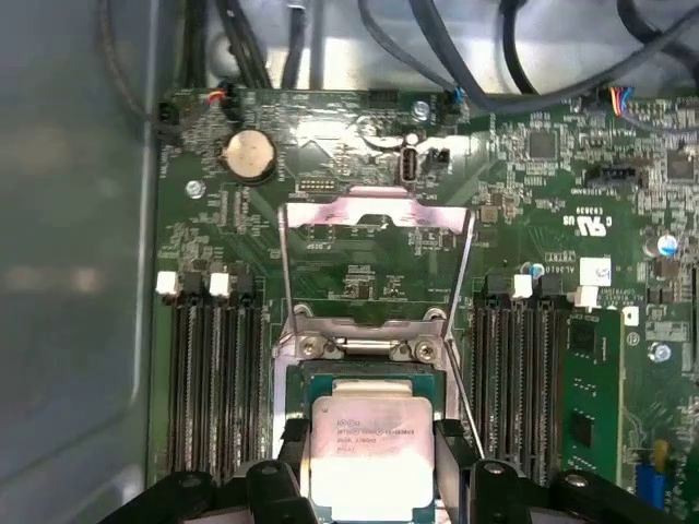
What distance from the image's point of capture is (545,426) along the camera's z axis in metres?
0.174

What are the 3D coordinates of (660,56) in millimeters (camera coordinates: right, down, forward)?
(140, -94, 191)

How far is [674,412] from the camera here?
6.93 inches

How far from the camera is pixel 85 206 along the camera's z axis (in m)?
0.139

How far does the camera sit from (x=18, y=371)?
11.3 cm

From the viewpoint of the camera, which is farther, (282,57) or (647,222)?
(282,57)

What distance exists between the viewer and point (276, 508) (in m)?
0.091

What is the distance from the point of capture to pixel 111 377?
0.516 feet

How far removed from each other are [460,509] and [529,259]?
10.5 centimetres

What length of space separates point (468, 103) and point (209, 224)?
0.121m

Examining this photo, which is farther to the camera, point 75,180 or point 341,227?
point 341,227

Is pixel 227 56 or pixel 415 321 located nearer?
pixel 415 321

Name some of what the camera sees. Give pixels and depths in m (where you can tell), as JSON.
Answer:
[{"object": "board", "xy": [360, 290], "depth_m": 0.180}, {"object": "levers", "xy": [287, 272]}, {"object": "cover", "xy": [377, 210], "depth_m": 0.134}]

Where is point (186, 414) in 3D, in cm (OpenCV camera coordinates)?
(-6.6, 6.1, 17.8)

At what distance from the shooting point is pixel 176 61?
197mm

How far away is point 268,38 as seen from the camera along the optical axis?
0.203 meters

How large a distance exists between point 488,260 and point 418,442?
7.8cm

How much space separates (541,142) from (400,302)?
90 mm
